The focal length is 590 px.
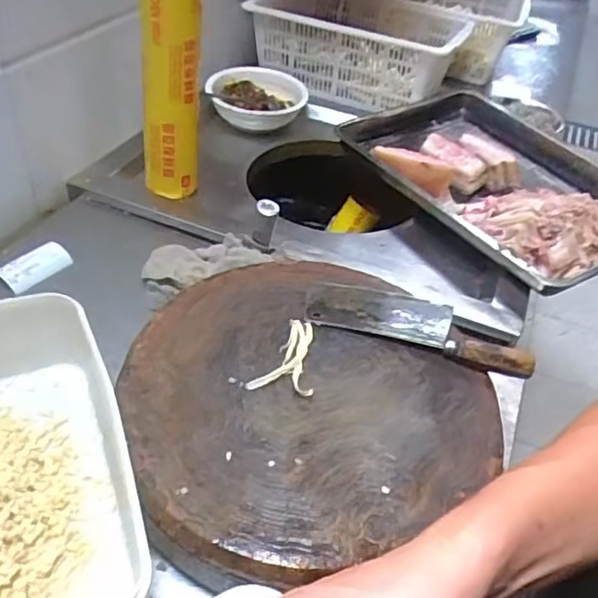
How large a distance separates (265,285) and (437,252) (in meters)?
0.36

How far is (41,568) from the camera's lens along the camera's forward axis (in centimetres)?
56.0

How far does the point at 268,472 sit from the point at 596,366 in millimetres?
1804

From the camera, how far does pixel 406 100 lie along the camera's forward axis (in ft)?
4.33

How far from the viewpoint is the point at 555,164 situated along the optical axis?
1196 mm

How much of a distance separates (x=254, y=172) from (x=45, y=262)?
55.9 centimetres

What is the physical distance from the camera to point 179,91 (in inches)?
36.88

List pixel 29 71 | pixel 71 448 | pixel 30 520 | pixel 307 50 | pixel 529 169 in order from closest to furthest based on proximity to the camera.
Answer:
pixel 30 520, pixel 71 448, pixel 29 71, pixel 529 169, pixel 307 50

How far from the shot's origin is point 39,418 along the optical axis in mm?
688

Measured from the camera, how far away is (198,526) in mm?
532

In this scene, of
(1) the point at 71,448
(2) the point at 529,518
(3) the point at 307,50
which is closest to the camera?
(2) the point at 529,518

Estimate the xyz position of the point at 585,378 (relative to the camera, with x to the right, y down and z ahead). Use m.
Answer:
(0.961, 0.265, 1.988)

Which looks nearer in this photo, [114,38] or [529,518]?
[529,518]

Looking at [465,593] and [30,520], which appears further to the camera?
[30,520]

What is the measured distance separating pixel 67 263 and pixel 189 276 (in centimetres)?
19.1

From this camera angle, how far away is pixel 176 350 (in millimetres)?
668

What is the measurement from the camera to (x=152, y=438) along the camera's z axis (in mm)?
593

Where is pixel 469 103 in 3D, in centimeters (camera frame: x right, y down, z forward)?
(38.6, -44.4, 134.3)

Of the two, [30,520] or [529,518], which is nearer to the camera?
[529,518]

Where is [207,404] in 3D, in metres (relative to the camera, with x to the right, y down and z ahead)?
(-0.097, 0.111, 0.623)

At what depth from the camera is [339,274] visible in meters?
0.80

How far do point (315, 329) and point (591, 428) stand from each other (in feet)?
1.37

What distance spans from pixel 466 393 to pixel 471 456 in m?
0.08
